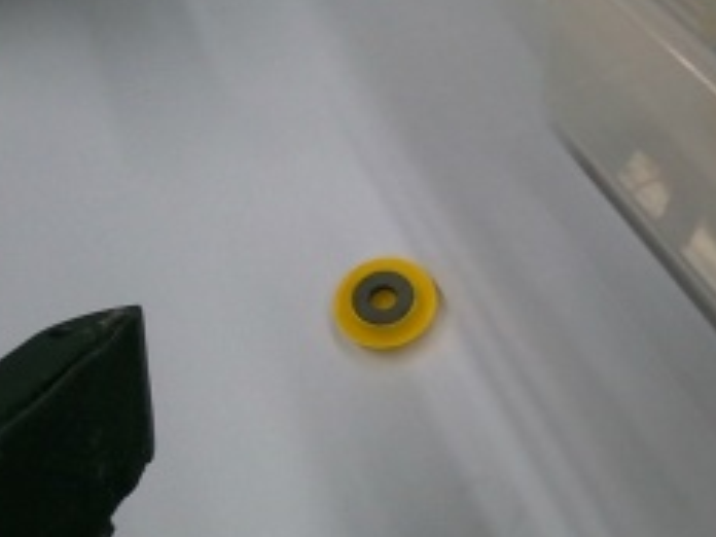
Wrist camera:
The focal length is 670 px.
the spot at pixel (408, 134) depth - 23 cm
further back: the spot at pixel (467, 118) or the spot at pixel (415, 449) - The spot at pixel (467, 118)
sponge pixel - Not in frame
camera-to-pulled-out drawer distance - Pulled-out drawer not found
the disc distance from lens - 19 cm
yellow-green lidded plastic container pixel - No yellow-green lidded plastic container in view
